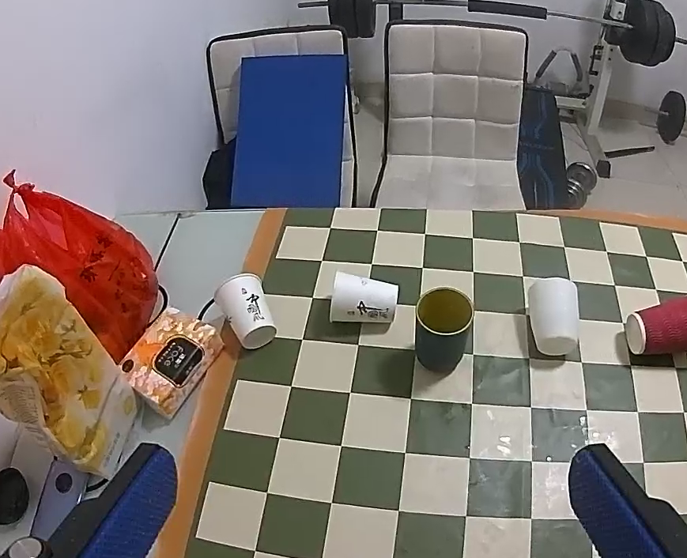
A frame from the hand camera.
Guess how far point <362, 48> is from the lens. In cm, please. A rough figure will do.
215 cm
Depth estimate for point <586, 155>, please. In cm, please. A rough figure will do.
207 cm
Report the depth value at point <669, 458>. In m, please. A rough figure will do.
0.50 m
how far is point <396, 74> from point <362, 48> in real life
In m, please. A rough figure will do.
1.04 m
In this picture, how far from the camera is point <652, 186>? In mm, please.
1914 mm
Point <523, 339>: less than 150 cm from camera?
yes
